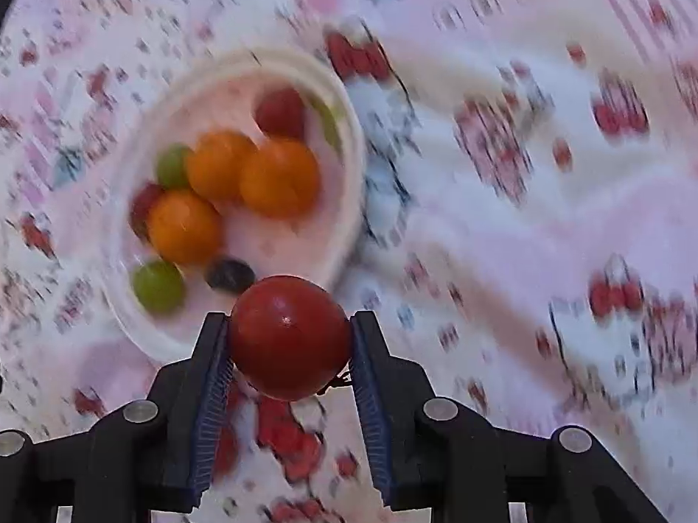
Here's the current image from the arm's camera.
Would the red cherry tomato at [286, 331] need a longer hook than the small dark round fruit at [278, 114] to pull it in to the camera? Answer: No
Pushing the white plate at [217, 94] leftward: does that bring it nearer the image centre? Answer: No
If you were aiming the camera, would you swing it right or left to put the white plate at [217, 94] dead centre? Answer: Left
